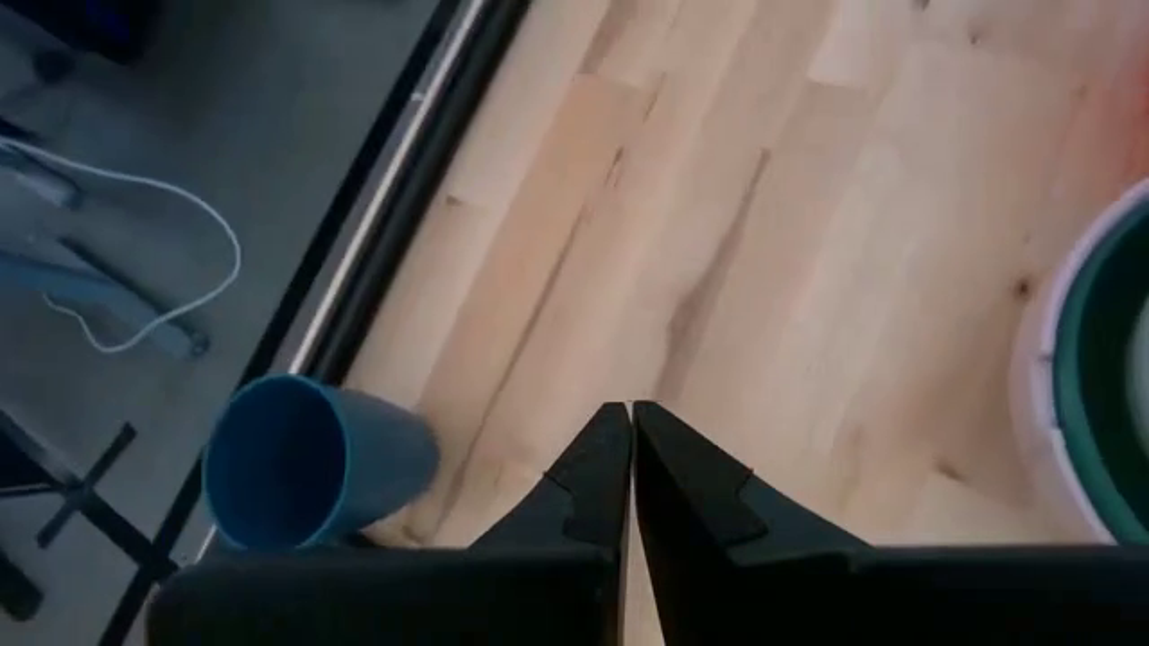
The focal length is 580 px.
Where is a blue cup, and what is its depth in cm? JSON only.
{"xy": [309, 462], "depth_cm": 30.8}
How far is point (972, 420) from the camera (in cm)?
27.3
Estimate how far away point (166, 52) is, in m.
1.900
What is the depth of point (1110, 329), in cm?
18.7
